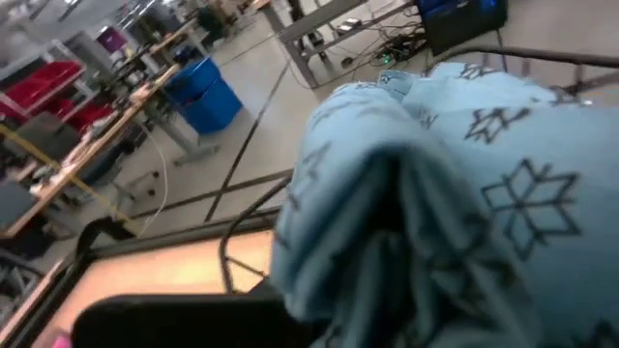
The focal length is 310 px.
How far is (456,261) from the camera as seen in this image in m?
0.062

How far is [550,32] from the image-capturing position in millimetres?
1787

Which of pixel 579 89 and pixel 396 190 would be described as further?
pixel 579 89

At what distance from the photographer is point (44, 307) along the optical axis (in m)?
0.546

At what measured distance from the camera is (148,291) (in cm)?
44.0

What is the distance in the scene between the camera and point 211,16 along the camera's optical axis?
18.100 feet

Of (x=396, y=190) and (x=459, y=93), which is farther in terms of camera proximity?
(x=459, y=93)

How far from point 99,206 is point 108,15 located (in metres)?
3.602

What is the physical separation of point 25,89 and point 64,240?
218.4 centimetres

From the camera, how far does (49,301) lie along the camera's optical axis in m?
0.552

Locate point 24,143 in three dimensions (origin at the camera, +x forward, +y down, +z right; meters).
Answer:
(1.692, -0.182, -1.573)

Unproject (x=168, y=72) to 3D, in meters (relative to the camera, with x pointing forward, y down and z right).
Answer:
(2.837, -0.948, -1.308)

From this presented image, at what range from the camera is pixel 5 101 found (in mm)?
3816

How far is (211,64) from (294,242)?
3.593 metres

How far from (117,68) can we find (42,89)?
1.067m

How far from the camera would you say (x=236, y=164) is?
2625mm

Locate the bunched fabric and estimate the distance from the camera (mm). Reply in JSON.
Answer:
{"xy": [435, 193], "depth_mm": 62}

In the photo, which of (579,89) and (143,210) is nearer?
(579,89)
